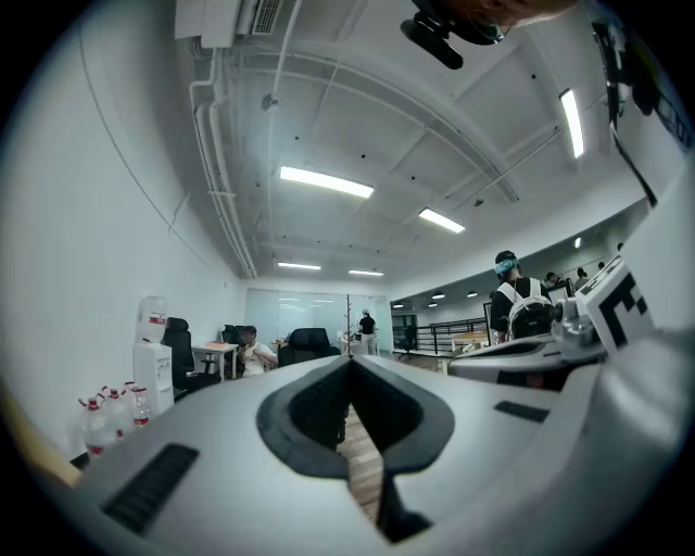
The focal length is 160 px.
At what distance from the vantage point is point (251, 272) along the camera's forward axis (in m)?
4.289

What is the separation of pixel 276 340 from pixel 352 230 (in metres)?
3.632

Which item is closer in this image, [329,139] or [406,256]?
[329,139]

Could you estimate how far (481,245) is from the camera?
3226mm

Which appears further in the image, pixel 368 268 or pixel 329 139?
pixel 368 268

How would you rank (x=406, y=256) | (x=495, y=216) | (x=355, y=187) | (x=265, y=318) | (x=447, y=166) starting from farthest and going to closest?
(x=406, y=256) > (x=265, y=318) > (x=495, y=216) > (x=447, y=166) > (x=355, y=187)

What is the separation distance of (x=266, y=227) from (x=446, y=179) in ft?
13.801

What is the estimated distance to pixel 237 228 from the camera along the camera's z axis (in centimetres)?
238.1

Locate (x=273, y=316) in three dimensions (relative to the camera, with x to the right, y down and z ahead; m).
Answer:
(-2.320, 1.159, 4.700)

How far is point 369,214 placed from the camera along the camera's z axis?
3723 mm

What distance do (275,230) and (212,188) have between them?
2.547m

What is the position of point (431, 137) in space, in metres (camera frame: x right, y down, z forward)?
(1.200, -2.061, 1.804)

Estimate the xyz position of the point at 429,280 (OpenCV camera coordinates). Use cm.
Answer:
(243.6, 6.1, 469.5)

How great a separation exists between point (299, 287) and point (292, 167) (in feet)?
13.683

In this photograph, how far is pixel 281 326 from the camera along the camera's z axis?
469.1cm

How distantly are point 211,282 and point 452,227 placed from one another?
15.214 feet

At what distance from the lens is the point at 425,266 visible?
15.910ft

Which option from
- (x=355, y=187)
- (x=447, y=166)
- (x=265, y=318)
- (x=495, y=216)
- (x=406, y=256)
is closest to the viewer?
(x=355, y=187)

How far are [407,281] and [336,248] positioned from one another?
2.667 meters

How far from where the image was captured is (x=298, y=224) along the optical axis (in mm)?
3925

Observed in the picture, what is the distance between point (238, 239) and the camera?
2.899 m

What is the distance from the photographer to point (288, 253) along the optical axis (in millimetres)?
5084

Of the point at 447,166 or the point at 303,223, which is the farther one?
the point at 303,223
